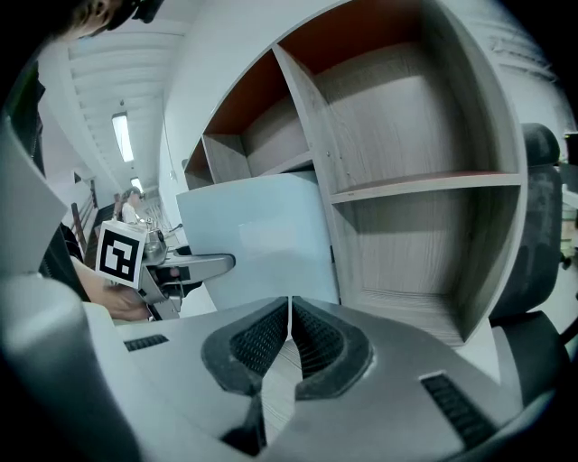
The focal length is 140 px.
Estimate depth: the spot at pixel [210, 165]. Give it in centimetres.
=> 34.0 cm
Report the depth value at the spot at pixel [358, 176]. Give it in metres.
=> 0.253 m
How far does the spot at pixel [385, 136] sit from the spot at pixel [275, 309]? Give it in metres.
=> 0.313 m
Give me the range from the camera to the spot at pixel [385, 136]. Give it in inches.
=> 7.6 in
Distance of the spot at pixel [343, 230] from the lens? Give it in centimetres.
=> 21.2 cm
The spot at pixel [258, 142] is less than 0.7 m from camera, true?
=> yes
